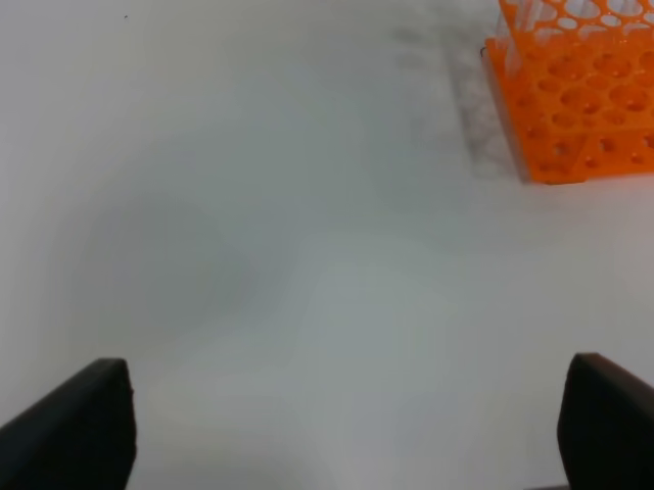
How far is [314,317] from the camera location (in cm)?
43.6

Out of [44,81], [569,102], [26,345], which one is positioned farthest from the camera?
[44,81]

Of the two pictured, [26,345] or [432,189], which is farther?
[432,189]

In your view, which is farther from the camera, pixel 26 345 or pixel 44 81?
pixel 44 81

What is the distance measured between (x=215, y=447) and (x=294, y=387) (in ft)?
0.201

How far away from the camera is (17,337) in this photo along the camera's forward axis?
1.400 feet

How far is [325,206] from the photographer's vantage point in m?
0.498

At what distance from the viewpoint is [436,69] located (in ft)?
1.975

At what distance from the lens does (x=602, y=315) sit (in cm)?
43.7

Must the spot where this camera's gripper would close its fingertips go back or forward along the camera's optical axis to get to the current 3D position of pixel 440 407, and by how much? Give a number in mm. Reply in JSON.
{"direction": "forward", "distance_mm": 273}

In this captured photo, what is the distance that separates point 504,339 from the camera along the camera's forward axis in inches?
16.79

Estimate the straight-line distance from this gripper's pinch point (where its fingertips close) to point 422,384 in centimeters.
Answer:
29.4

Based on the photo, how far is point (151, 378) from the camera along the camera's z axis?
40.9cm

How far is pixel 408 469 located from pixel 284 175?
0.256 m

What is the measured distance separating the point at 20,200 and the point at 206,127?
0.162 metres

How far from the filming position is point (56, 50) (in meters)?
0.615

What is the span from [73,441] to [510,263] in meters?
0.406

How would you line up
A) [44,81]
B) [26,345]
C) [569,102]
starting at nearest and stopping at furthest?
[26,345], [569,102], [44,81]

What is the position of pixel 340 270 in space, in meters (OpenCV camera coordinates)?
(0.006, 0.016, 0.461)

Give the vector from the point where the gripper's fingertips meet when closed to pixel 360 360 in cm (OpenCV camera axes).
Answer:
(1.5, 4.6, 29.2)

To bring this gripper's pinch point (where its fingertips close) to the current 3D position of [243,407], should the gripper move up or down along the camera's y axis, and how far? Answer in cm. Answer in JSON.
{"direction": "down", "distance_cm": 7.2}

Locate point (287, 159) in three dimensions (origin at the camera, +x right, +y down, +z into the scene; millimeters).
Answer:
(-39, -76, 529)

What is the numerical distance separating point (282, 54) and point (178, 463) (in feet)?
1.322

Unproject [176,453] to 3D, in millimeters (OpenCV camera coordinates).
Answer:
(-95, 125, 379)

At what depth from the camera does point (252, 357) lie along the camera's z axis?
1.370 feet

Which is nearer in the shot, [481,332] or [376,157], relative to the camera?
[481,332]

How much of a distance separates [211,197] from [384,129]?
0.166m
